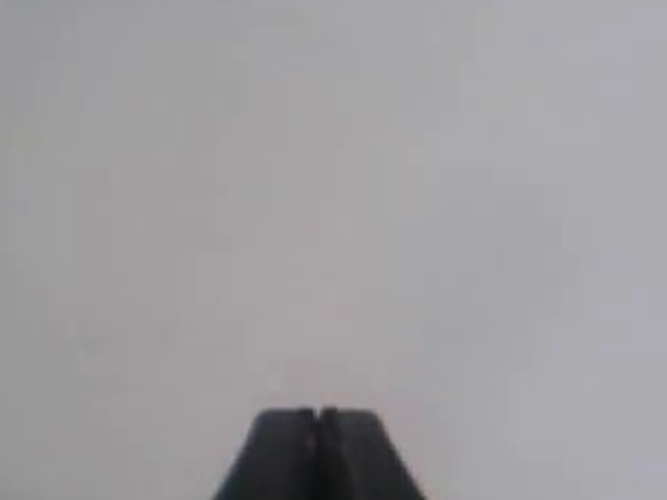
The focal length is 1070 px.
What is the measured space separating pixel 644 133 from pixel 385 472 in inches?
21.27

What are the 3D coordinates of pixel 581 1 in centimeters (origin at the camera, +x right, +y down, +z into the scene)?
(13.3, -13.4, 57.4)

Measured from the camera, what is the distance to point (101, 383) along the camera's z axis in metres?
0.652

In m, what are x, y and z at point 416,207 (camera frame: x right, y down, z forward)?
(0.048, -0.025, 0.620)

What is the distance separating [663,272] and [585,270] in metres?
0.048

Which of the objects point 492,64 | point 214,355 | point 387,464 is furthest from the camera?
point 214,355

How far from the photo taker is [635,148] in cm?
61.0

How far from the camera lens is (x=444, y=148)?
60.2 centimetres

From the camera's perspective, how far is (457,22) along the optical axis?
1.888ft

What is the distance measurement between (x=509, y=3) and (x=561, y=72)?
0.163 feet

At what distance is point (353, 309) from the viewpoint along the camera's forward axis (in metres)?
0.652

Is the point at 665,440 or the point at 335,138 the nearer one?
the point at 335,138

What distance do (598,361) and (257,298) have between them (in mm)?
211

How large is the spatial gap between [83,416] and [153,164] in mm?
168

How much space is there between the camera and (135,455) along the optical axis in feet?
2.217

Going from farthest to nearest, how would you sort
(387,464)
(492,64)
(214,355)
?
1. (214,355)
2. (492,64)
3. (387,464)

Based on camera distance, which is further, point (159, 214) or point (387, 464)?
point (159, 214)

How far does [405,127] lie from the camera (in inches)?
23.65

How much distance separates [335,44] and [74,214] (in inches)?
6.95

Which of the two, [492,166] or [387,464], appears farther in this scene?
[492,166]

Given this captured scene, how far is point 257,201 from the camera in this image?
620mm

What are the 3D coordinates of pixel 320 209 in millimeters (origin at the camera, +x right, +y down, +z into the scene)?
(-8, -24, 626)

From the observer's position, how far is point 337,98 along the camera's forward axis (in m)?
0.599
